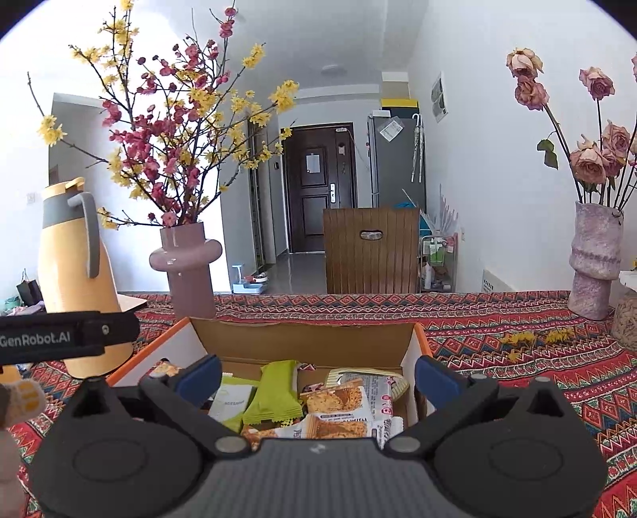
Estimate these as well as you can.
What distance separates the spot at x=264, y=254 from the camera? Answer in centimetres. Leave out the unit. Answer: 381.1
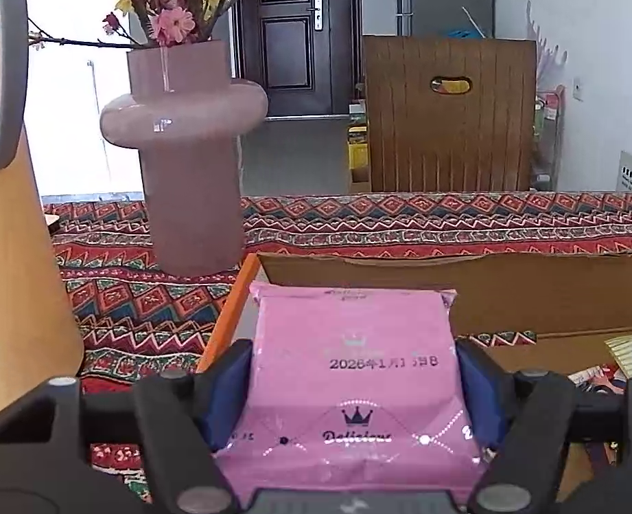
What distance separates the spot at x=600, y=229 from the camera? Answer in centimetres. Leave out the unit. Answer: 49.2
